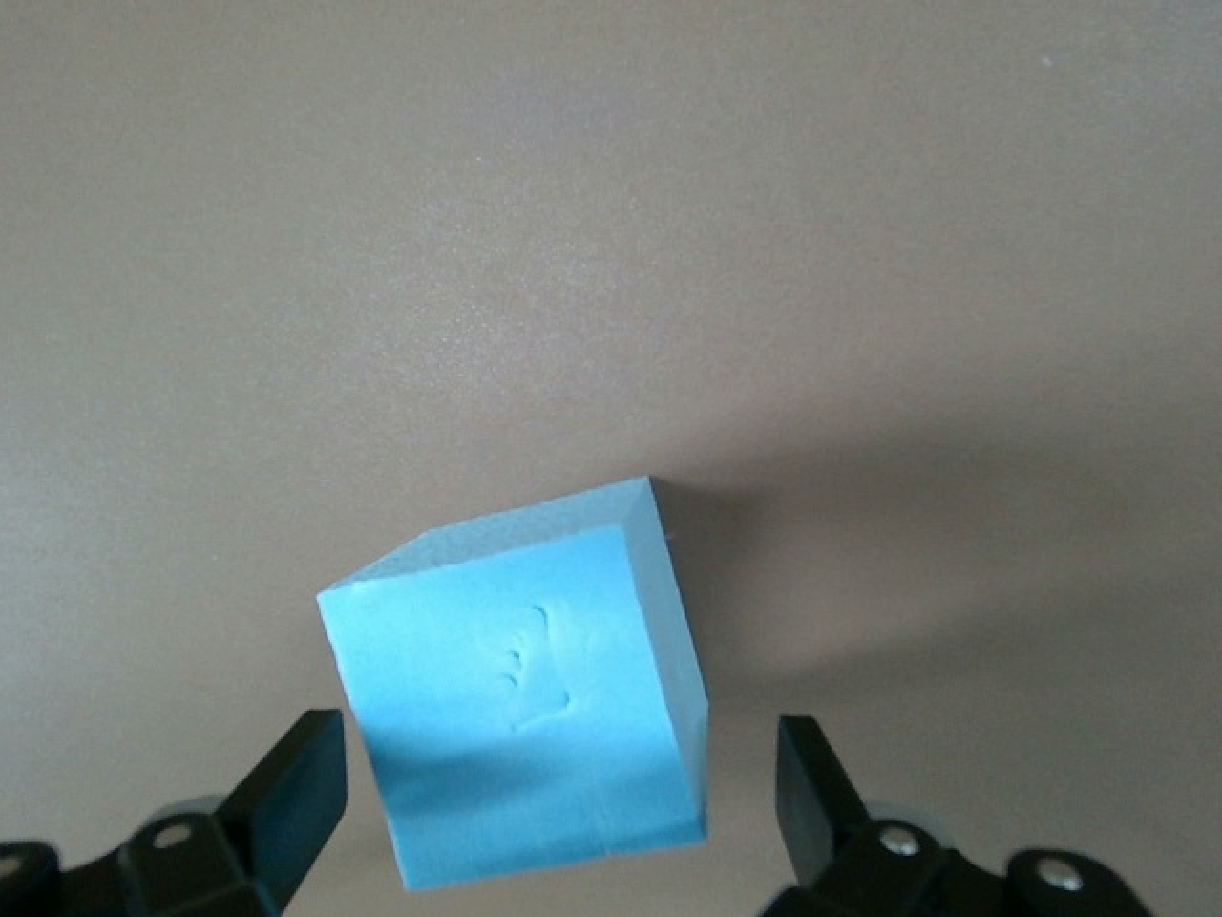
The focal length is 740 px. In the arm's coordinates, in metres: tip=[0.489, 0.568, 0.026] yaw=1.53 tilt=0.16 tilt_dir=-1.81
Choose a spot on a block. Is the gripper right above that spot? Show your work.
Block: pixel (526, 682)
Going straight down, the gripper lands at: (567, 730)
Gap right in the picture ~ 0.002 m
Gap up in the picture ~ 0.027 m
Picture right, in the arm's axes = (cos(yaw), sin(yaw)) = (cos(1.53), sin(1.53)) = (0.041, 0.999)
Picture up, in the arm's axes = (-sin(yaw), cos(yaw)) = (-0.999, 0.041)
Move = gap right * picture right + gap up * picture up = 0.002 * (0.041, 0.999) + 0.027 * (-0.999, 0.041) = (-0.027, 0.003) m
Goal = tip + move = (0.489, 0.568) + (-0.027, 0.003) = (0.462, 0.571) m
Length of the move = sqrt((-0.027)**2 + 0.003**2) = 0.027 m
Lined up (within 0.02 m)? 0.027 >= 0.02, so no
